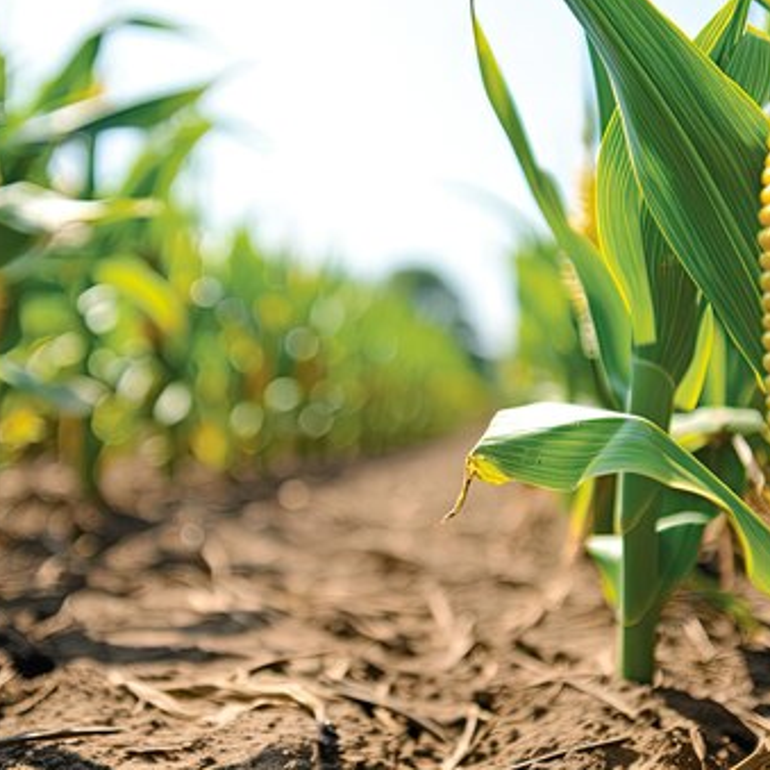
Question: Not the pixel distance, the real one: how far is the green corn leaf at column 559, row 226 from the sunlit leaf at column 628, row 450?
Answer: That's roughly 15.8 centimetres.

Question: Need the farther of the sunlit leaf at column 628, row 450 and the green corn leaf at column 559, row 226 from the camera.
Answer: The green corn leaf is further.

